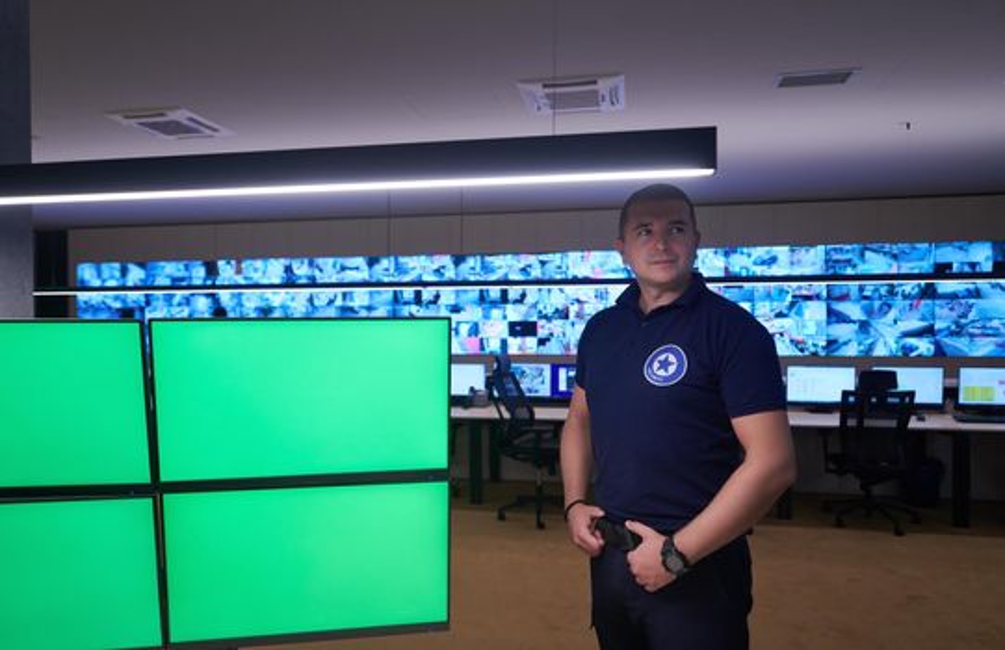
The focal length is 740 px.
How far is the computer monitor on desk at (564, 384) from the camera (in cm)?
690.2
